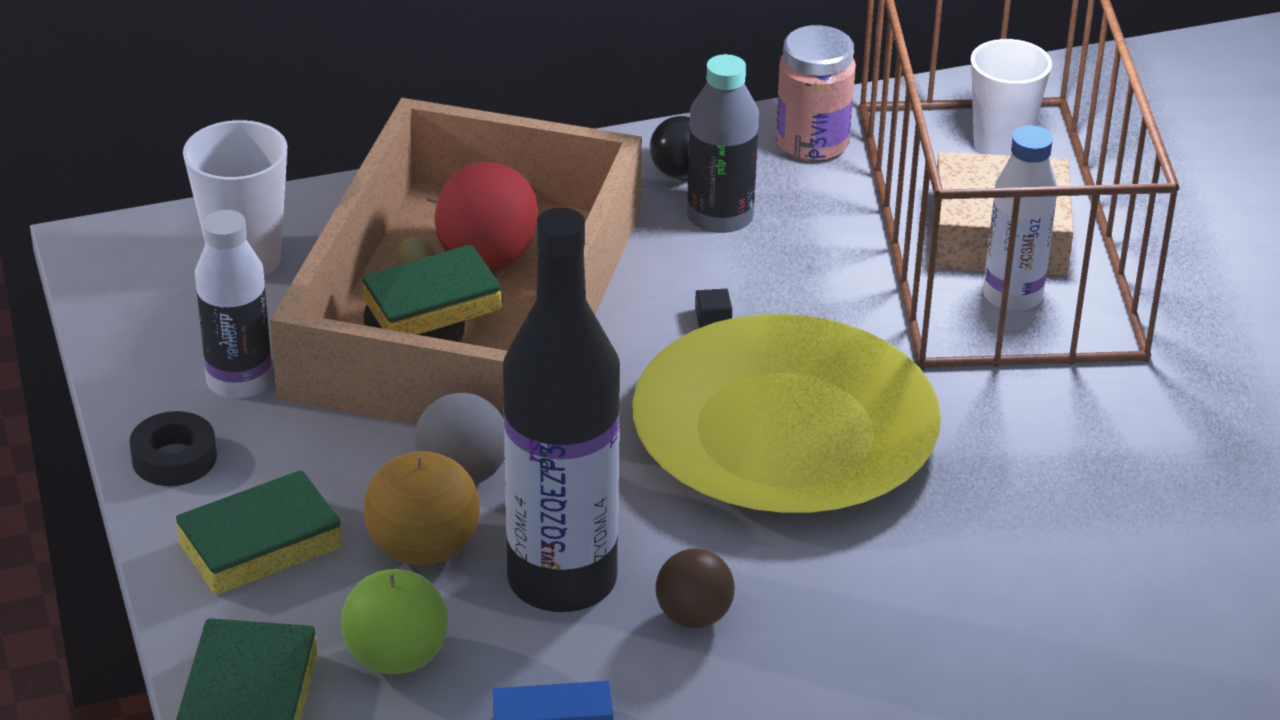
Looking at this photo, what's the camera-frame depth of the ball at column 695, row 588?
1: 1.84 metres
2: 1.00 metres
1
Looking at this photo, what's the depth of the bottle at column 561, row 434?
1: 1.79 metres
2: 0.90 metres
1
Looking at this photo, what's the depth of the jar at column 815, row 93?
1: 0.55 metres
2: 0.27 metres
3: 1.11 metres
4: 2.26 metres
4
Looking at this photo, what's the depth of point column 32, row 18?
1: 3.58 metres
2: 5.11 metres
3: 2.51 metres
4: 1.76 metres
3
